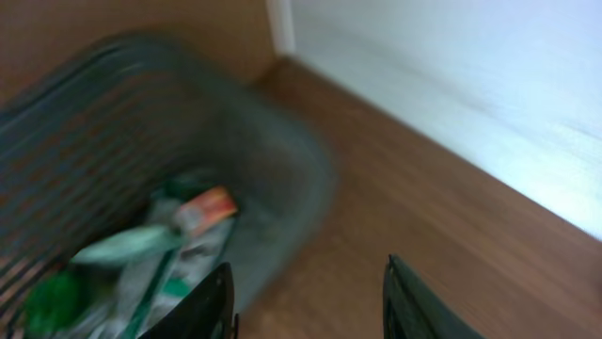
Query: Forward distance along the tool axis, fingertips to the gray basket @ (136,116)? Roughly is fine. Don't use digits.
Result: Thirty centimetres.
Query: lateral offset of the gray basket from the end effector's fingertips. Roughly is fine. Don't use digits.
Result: Twenty centimetres left.
